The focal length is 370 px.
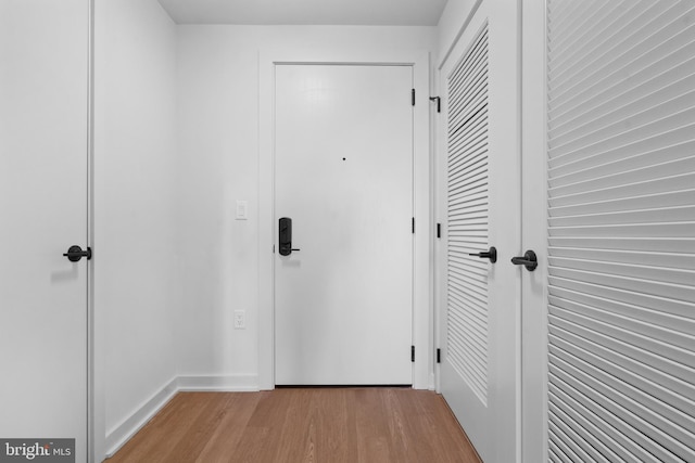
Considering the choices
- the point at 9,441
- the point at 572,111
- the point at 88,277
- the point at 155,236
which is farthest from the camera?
the point at 155,236

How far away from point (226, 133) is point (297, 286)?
109 centimetres

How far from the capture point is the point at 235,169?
2.39m

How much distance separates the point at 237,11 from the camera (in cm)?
225

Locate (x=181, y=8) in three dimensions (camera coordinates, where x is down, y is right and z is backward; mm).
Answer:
(-1347, -997, -2217)

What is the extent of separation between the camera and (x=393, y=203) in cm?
240

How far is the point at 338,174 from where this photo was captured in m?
2.39

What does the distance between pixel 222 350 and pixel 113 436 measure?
73cm

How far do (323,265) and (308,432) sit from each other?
3.15ft

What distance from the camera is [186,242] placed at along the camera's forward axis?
2.38 metres

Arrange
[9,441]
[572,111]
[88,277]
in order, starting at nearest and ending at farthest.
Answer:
[572,111], [9,441], [88,277]

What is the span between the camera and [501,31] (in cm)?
140

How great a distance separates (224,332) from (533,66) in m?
2.18

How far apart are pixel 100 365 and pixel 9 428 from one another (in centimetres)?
40

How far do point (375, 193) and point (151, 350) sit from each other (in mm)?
1617

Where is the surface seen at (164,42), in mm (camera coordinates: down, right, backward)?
(-1148, -1112, -2236)

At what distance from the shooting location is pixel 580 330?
95 cm

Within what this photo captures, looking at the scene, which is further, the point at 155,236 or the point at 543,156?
the point at 155,236

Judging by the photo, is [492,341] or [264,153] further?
[264,153]

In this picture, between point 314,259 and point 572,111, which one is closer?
point 572,111

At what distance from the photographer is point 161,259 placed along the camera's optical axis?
2.20 m

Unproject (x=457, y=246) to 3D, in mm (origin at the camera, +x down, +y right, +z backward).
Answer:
(83, 598, -1998)

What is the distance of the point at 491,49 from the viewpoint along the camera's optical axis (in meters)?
1.51
